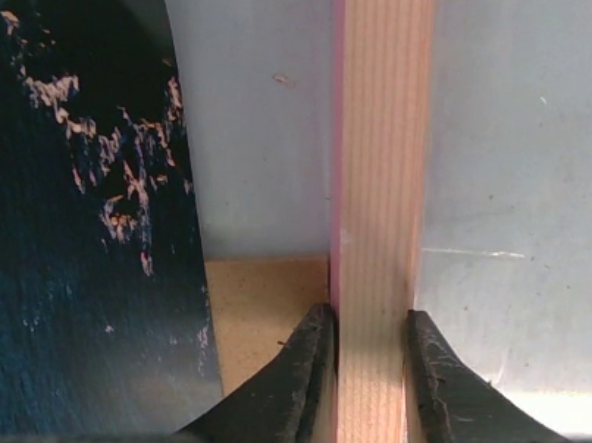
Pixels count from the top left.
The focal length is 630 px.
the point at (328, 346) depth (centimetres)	11.6
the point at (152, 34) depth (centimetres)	13.2
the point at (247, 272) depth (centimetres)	15.0
